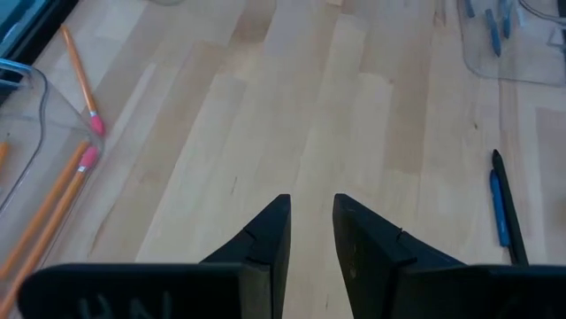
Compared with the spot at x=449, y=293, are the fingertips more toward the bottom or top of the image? top
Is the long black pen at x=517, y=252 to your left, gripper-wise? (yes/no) no
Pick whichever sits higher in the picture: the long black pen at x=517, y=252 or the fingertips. the fingertips
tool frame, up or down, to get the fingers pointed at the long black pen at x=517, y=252 down
